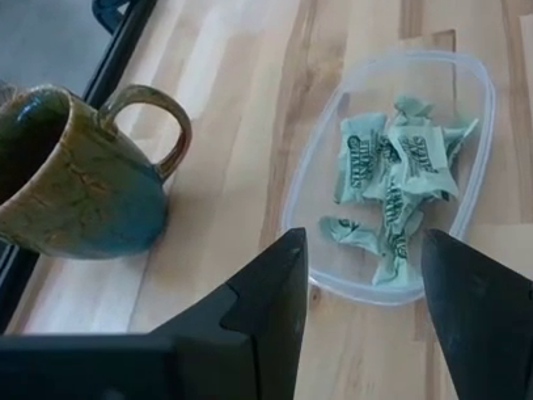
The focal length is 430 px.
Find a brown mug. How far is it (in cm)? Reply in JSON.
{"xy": [54, 182], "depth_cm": 23.8}
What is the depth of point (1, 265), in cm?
36.1
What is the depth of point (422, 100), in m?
0.283
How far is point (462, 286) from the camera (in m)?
0.080
